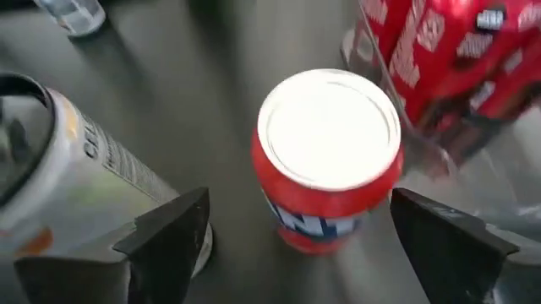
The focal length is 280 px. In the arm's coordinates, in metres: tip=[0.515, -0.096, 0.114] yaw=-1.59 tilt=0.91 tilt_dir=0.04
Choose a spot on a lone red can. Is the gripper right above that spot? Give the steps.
Lone red can: pixel (328, 156)
Spot straight below the gripper: (301, 200)
Gap right in the image ≈ 0.010 m
Gap up in the image ≈ 0.009 m
Image right, in the arm's axes = (cos(yaw), sin(yaw)) = (cos(-1.59), sin(-1.59)) = (-0.019, -1.000)
Image up, in the arm's axes = (-sin(yaw), cos(yaw)) = (1.000, -0.019)
Move = gap right * image right + gap up * image up = 0.010 * (-0.019, -1.000) + 0.009 * (1.000, -0.019) = (0.009, -0.010) m
New position = tip + move = (0.515, -0.096) + (0.009, -0.010) = (0.524, -0.106) m
Length of the move = sqrt(0.009^2 + (-0.010)^2) = 0.013 m
Lined up (within 0.02 m)? 0.013 < 0.02, so yes
